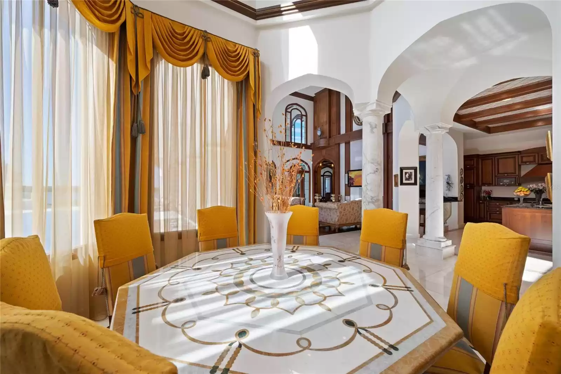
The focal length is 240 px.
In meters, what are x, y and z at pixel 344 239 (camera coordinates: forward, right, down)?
(5.47, 1.47, 1.19)

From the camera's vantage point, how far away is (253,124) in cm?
334

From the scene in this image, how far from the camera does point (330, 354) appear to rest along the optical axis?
726 millimetres

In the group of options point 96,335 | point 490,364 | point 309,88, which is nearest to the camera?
point 96,335

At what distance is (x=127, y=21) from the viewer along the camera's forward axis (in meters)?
2.32

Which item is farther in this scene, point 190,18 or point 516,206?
point 516,206

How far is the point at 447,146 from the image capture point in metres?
7.36

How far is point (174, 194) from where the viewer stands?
8.98 ft

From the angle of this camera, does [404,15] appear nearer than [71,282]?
No

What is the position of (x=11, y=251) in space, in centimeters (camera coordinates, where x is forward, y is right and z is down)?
(77, -86, 21)

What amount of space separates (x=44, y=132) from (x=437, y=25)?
374 cm

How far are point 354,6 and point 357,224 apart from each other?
206 inches

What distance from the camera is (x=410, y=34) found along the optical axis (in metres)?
2.64

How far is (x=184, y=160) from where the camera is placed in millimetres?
2803

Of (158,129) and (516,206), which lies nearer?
(158,129)

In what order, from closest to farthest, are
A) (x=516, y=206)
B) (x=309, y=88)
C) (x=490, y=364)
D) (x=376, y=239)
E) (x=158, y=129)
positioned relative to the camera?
(x=490, y=364) < (x=376, y=239) < (x=158, y=129) < (x=516, y=206) < (x=309, y=88)

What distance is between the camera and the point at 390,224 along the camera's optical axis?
1.91m

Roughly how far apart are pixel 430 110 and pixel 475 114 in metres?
2.71

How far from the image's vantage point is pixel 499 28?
7.88ft

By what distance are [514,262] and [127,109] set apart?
9.92 ft

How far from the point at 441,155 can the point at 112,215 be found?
5.15m

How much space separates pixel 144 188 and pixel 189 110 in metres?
1.07

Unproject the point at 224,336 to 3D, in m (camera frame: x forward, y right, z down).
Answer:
(0.81, -0.19, 0.50)
